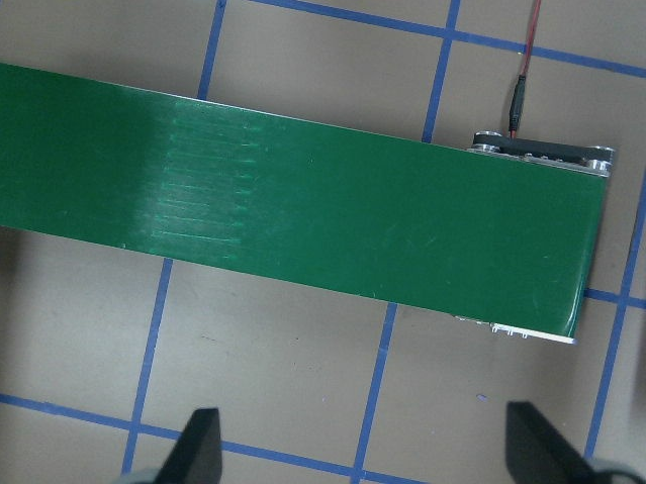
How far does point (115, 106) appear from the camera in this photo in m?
0.43

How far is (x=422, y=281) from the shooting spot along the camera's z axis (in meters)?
0.43

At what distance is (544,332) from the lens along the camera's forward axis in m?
0.43

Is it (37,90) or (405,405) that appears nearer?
(37,90)

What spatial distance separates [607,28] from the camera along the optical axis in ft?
1.59

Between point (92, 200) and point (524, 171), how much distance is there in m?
0.40

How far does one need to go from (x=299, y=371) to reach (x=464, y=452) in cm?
19.7

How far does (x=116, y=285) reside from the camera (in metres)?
0.50

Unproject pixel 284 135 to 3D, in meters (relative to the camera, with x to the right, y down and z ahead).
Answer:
(-0.035, -0.097, 0.427)

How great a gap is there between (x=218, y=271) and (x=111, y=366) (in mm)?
156

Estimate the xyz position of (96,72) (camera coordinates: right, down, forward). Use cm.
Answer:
(-24.0, -18.0, 49.7)

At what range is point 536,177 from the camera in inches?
16.66

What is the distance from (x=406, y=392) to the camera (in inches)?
19.71

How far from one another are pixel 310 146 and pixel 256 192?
0.215 feet

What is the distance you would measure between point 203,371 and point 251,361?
0.05 metres

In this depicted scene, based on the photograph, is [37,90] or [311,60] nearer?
[37,90]

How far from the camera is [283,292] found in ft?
1.64

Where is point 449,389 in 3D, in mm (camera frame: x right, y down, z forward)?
(135, 158, 500)

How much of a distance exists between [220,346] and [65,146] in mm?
248

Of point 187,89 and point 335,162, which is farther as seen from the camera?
point 187,89

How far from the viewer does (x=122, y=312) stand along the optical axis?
1.653ft
